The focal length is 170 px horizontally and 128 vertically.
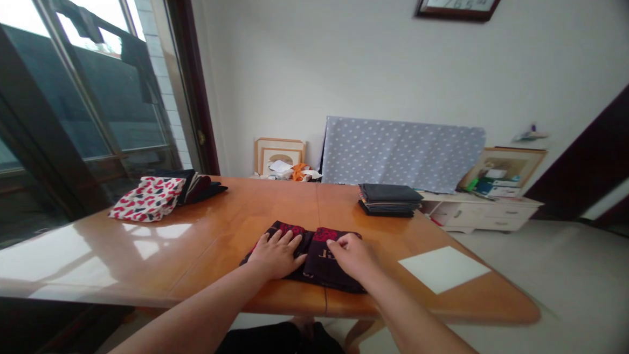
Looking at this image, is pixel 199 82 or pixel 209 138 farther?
pixel 209 138

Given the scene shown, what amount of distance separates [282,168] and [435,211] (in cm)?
162.6

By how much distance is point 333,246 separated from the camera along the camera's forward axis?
35.3 cm

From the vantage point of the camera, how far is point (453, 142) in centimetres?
153.8

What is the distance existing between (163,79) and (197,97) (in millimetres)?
256

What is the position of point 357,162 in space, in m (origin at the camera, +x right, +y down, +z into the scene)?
(0.370, -0.166, 1.548)

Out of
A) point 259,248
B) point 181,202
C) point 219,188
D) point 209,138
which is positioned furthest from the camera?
point 209,138

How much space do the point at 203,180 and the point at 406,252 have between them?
0.82 meters

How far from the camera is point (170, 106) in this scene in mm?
1275

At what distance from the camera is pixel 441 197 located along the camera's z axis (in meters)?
1.59

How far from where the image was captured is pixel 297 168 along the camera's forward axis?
1544 mm

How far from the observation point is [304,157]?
1692mm

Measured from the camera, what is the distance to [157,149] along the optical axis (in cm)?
170.6

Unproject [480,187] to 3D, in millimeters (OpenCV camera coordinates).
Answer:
(1686, 150, 1845)

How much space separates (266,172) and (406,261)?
5.017 feet

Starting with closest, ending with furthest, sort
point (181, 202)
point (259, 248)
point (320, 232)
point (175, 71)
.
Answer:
point (259, 248), point (320, 232), point (181, 202), point (175, 71)

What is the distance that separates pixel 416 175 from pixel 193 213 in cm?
175.0

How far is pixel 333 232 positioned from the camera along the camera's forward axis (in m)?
0.48

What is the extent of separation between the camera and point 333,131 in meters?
1.41

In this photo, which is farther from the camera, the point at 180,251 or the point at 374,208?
the point at 374,208

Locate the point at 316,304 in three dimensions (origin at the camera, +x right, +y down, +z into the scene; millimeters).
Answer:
(3, 320, 305)

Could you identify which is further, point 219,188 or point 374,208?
point 219,188

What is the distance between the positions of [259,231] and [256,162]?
1391 mm
